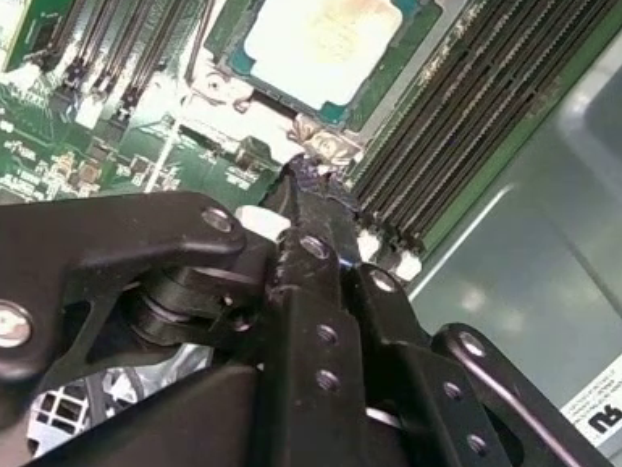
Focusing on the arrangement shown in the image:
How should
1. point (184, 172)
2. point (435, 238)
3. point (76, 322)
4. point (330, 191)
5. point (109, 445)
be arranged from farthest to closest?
1. point (435, 238)
2. point (184, 172)
3. point (330, 191)
4. point (76, 322)
5. point (109, 445)

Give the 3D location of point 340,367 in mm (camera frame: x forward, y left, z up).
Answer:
(87, -4, -18)

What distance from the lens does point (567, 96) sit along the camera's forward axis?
24.3 cm

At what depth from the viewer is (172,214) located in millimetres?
108

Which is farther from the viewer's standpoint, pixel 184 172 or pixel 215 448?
pixel 184 172

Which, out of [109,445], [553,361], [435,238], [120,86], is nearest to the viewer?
[109,445]

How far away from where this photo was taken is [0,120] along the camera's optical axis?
231mm

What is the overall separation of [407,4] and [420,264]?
10.4 cm

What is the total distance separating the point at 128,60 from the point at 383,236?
0.385ft

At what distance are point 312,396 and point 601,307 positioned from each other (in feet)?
0.447

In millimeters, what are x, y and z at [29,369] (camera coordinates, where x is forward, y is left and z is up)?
(64, 29, -14)

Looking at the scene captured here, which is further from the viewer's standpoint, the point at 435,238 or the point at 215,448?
the point at 435,238

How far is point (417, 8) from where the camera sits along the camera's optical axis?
0.717ft

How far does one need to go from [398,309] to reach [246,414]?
0.168ft

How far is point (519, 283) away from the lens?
0.223 m

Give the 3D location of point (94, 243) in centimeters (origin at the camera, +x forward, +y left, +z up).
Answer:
(8.8, 3.0, -0.1)

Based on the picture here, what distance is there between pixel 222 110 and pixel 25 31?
0.230 ft

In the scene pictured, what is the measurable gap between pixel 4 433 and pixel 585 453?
0.088m

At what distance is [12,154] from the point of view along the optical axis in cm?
23.9

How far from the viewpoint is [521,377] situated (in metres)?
0.120

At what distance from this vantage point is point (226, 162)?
247 millimetres

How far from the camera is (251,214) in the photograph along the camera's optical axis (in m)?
0.137

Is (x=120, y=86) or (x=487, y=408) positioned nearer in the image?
(x=487, y=408)
